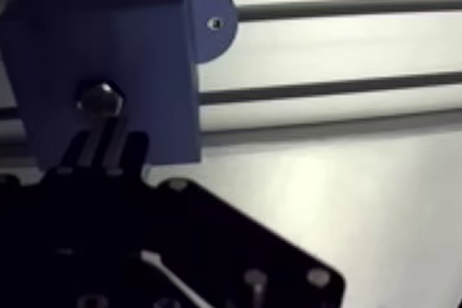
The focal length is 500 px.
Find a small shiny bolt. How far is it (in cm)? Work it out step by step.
Pixel: (101, 101)
Endpoints: (83, 91), (120, 110)
Span in the image = sqrt((120 - 83)^2 + (110 - 91)^2) = 42 px
True span: about 1.6 cm
Distance from the camera = focal length * true span / span in the image = 500 * 1.6 / 42 = 19.0 cm
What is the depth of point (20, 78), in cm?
18.6
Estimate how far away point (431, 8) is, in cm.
25.5
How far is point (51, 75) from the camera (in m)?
0.186
